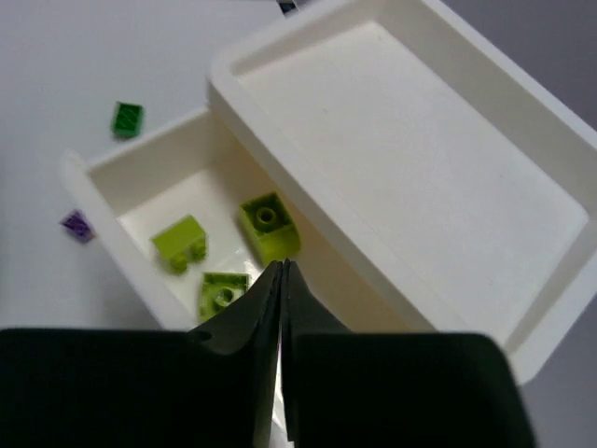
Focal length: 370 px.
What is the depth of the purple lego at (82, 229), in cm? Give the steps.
Physical size ≈ 3.7 cm
Opposite edges: (68, 215), (92, 239)
Size in pixels = √((92 − 68)² + (239 − 215)²) = 34 px
Distance from the camera = focal length × physical size / size in pixels = 370 × 3.7 / 34 = 40.3 cm
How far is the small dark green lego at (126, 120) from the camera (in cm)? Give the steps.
Physical size ≈ 3.5 cm
Opposite edges: (113, 119), (141, 123)
Size in pixels = √((141 − 113)² + (123 − 119)²) = 28 px
Distance from the camera = focal length × physical size / size in pixels = 370 × 3.5 / 28 = 46.2 cm
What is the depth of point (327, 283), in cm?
27.6
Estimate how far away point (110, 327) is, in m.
0.381
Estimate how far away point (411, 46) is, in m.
0.313
